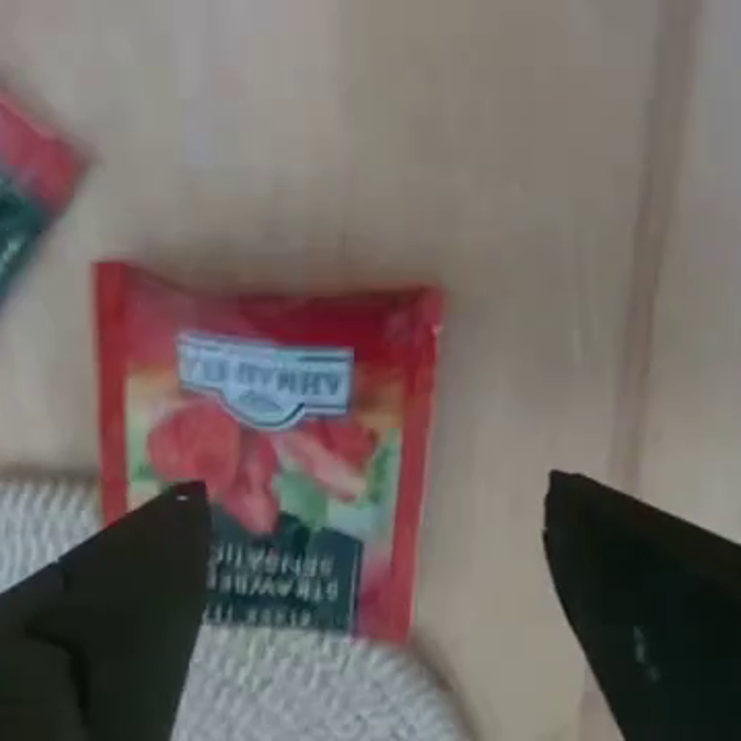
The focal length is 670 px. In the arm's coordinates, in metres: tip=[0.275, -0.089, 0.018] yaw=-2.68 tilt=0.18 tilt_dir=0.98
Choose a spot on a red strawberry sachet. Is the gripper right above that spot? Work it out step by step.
Red strawberry sachet: pixel (266, 390)
Going straight down, the gripper lands at: (382, 418)
Gap right in the picture ≈ -0.023 m
Gap up in the picture ≈ 0.006 m
Picture right, in the arm's axes = (cos(yaw), sin(yaw)) = (cos(-2.68), sin(-2.68)) = (-0.895, -0.445)
Picture up, in the arm's axes = (-sin(yaw), cos(yaw)) = (0.445, -0.895)
Move = gap right * picture right + gap up * picture up = -0.023 * (-0.895, -0.445) + 0.006 * (0.445, -0.895) = (0.023, 0.005) m
Target = tip + move = (0.275, -0.089) + (0.023, 0.005) = (0.298, -0.084) m
Distance to move = sqrt(0.023^2 + 0.005^2) = 0.024 m
Lined up (within 0.02 m)? 0.024 >= 0.02, so no
